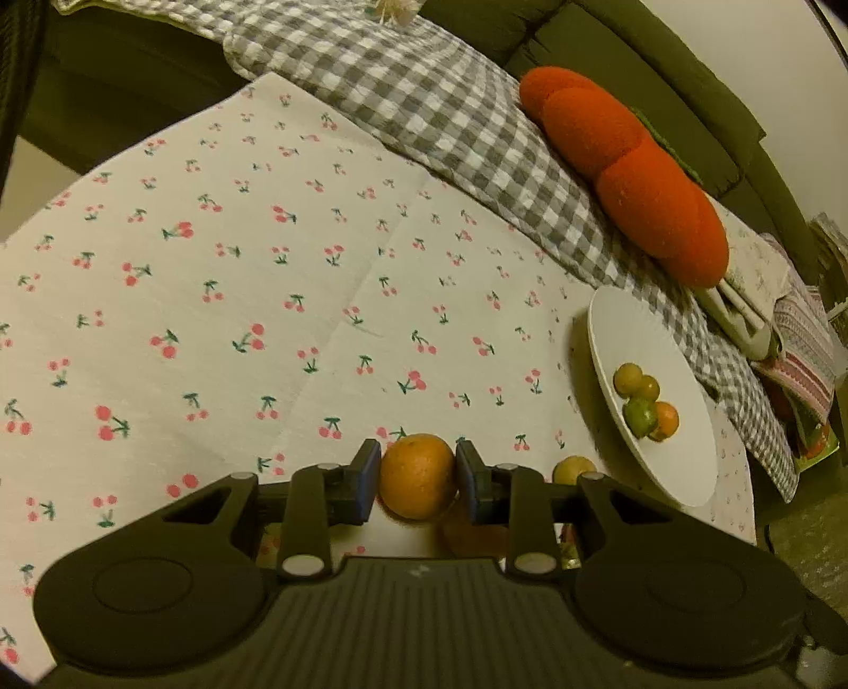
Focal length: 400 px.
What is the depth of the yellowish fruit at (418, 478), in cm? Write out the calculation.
Real size: about 3.5 cm
Endpoints: (418, 434), (418, 520)
Apparent size = 520 - 434 = 86 px
Distance = focal length * real size / apparent size = 400 * 3.5 / 86 = 16.3 cm
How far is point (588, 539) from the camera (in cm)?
7.9
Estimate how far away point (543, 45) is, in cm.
61.7
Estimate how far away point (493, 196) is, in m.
0.338
